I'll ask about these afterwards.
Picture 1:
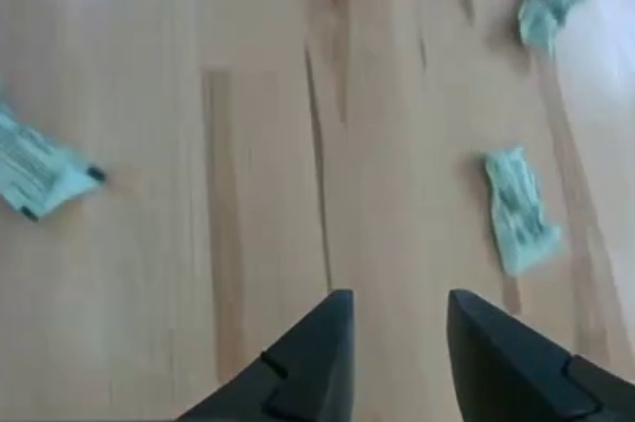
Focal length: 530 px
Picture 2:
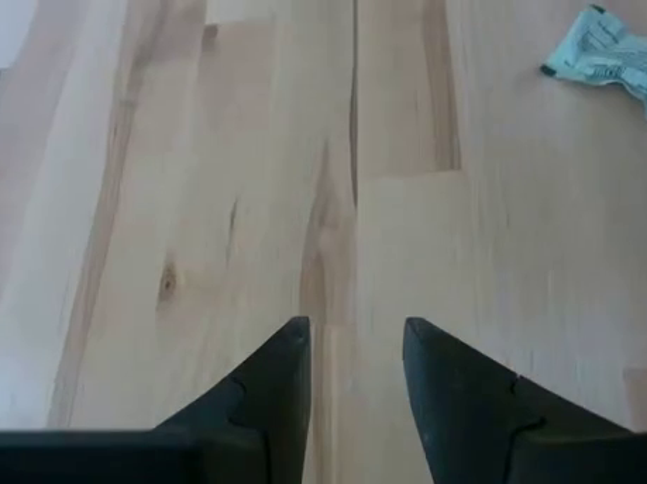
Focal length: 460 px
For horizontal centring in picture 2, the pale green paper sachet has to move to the left.
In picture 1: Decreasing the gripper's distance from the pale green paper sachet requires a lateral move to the left.
